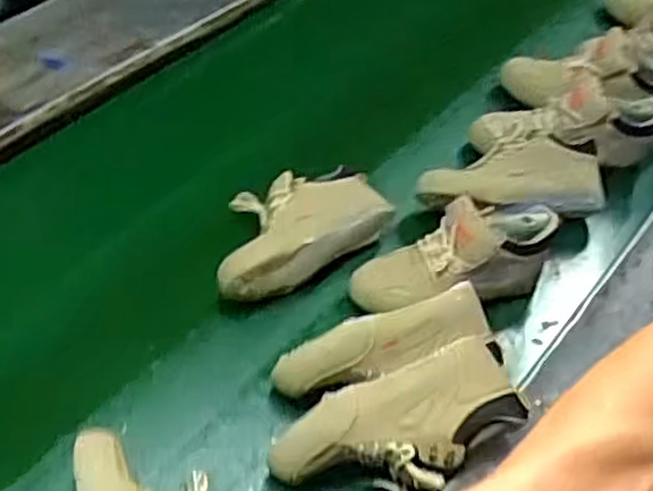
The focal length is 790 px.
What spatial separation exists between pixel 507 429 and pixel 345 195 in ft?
1.299

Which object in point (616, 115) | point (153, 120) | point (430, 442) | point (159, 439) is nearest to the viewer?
point (430, 442)

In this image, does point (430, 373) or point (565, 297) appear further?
point (565, 297)

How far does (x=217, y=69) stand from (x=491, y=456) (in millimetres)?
890

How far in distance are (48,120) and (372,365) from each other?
1.999 ft

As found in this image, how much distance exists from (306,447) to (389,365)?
0.149 m

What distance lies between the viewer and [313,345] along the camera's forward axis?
2.993 feet

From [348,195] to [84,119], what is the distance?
0.450 metres

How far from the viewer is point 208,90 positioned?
4.748 feet

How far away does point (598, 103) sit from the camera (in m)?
1.186

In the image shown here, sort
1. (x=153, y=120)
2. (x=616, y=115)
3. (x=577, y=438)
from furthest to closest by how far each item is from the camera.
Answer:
(x=153, y=120) > (x=616, y=115) > (x=577, y=438)

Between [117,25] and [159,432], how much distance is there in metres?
0.743

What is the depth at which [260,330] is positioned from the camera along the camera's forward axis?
3.335 feet

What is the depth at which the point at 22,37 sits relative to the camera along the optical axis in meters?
1.241

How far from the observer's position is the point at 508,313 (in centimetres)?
107.4

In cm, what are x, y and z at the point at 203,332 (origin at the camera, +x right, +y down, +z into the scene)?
(-15.9, 11.4, 101.0)

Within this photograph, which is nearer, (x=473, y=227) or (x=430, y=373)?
(x=430, y=373)

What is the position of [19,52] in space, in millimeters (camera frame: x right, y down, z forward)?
(-484, -302, 1246)

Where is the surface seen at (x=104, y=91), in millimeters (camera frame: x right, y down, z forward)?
(-345, -238, 1231)

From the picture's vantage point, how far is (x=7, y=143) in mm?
1118

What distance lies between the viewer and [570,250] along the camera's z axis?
113.7 cm

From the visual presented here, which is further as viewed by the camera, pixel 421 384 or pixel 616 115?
pixel 616 115

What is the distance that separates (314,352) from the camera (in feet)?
2.990
